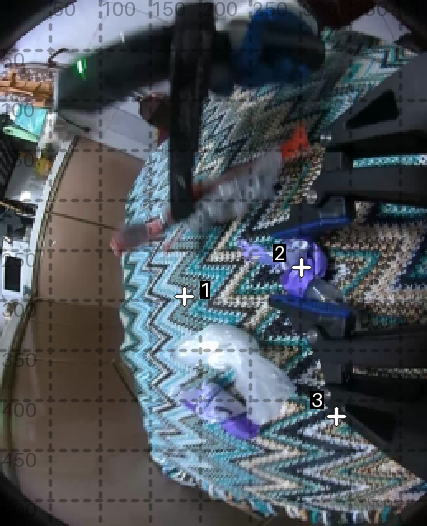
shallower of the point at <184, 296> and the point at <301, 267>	point at <301, 267>
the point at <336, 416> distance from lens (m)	0.085
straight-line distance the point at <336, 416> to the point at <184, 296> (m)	0.180
